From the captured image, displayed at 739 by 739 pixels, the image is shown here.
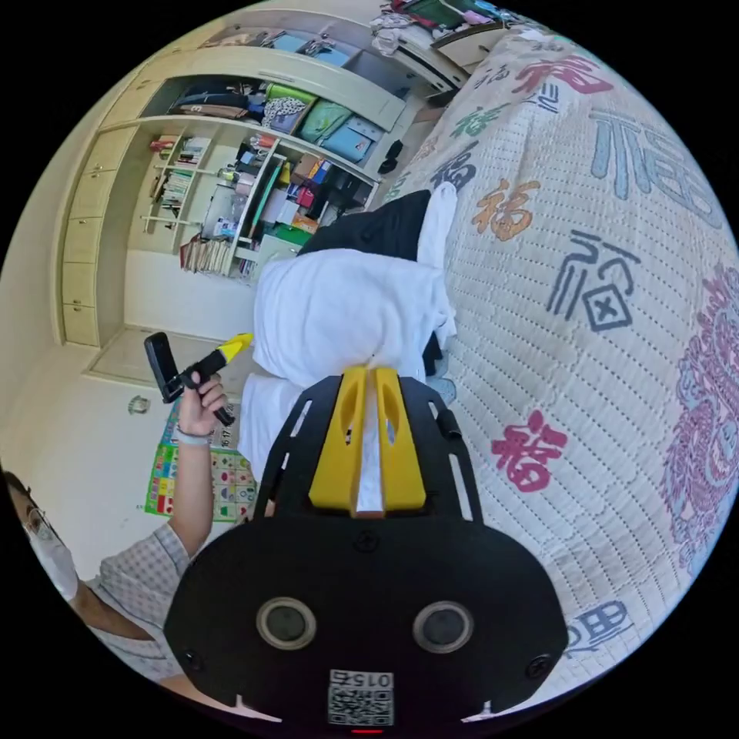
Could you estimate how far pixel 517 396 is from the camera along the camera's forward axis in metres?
0.14

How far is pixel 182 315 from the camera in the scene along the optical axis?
212.8 cm

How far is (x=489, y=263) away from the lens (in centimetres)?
17.2

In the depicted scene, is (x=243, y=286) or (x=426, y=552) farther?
(x=243, y=286)

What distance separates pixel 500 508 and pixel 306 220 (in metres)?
2.64

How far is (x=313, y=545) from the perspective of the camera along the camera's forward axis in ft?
0.14

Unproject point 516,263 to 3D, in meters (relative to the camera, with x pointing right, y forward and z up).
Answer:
(0.126, 0.148, 0.096)

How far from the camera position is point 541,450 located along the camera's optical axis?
0.402 feet

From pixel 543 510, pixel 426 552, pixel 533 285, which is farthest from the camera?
pixel 533 285

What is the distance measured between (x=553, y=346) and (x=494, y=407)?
68mm

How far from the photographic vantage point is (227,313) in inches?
94.53

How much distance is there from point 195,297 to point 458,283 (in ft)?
10.17

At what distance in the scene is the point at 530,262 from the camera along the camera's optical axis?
0.450ft

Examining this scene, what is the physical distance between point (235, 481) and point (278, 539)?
5.988ft

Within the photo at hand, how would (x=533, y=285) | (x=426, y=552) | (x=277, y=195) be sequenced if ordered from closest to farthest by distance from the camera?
(x=426, y=552)
(x=533, y=285)
(x=277, y=195)

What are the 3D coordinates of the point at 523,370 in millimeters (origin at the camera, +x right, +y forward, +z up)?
(117, 143, 3)

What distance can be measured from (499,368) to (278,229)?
247.2cm

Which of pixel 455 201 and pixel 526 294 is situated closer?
pixel 526 294

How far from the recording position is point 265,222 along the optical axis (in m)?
1.75

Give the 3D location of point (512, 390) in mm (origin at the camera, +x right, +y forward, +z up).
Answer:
(112, 150, -12)

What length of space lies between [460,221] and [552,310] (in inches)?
5.71

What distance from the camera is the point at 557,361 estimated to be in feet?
0.39

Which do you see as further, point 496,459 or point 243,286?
point 243,286
